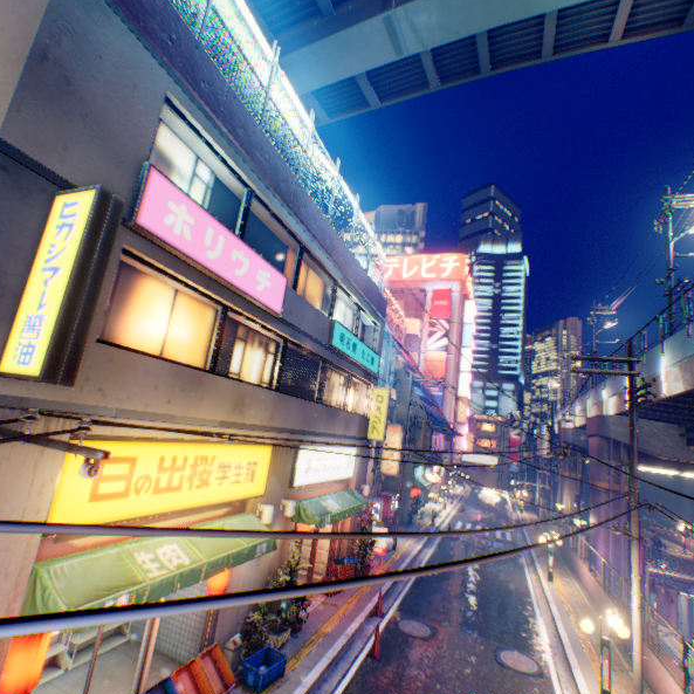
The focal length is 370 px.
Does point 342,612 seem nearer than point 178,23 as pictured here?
No

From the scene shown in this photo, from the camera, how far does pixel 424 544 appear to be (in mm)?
22986

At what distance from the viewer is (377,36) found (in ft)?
55.0

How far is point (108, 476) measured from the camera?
239 inches

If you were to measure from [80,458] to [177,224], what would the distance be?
13.8 feet

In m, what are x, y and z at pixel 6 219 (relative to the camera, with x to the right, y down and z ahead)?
(-4.18, -1.56, 4.61)

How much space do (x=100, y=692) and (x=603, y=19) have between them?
92.4ft

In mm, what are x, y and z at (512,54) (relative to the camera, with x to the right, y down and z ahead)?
(8034, -14232, 18459)

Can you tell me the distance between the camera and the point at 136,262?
22.2 feet

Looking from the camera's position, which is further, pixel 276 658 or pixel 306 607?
pixel 306 607

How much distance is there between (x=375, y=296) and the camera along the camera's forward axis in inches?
703

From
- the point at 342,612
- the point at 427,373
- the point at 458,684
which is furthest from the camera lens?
the point at 427,373

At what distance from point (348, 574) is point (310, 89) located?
2325 centimetres

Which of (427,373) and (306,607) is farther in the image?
(427,373)

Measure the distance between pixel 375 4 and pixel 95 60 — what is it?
51.7 ft

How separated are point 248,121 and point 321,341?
661cm

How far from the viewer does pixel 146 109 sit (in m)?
6.33

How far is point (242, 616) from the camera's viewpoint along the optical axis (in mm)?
9814

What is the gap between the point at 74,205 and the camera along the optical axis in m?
4.89

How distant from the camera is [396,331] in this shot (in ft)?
137

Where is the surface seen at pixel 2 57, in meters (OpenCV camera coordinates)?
(-4.24, -3.56, 4.66)

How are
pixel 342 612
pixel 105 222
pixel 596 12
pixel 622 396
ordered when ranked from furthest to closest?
pixel 622 396
pixel 596 12
pixel 342 612
pixel 105 222

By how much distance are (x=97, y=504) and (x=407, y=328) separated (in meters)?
46.9
